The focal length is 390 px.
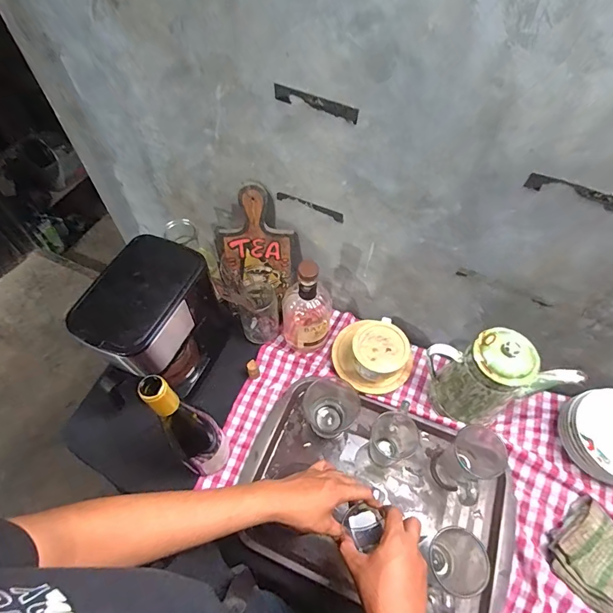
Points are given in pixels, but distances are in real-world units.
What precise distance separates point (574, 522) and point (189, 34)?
0.903 meters

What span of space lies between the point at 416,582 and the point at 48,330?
1.676 m

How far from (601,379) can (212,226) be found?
2.622ft

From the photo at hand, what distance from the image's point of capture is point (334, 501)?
507 mm

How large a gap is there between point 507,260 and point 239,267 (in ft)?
1.565

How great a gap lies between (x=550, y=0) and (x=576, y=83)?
81mm

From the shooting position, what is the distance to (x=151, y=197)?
865 millimetres

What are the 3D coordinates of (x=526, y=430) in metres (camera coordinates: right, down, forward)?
(0.403, 0.227, 0.719)

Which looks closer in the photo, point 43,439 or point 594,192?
point 594,192

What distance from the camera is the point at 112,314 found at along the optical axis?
1.816ft

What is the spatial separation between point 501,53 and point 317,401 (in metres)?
0.581

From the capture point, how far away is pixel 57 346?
5.213 feet

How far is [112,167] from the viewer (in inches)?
32.51

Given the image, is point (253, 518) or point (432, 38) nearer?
point (432, 38)

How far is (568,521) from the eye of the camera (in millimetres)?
611

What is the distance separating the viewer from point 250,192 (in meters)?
0.681

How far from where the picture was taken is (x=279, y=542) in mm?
612

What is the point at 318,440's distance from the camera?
0.714m

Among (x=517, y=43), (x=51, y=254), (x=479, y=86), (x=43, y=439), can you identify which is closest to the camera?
(x=517, y=43)

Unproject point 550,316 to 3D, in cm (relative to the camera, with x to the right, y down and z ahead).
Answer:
(39.4, 1.6, 63.4)

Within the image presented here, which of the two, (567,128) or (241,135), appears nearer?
(567,128)

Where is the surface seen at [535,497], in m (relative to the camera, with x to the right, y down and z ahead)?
(0.382, 0.319, 0.657)

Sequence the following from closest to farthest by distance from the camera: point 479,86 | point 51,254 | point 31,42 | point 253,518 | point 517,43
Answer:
point 517,43 → point 479,86 → point 253,518 → point 31,42 → point 51,254
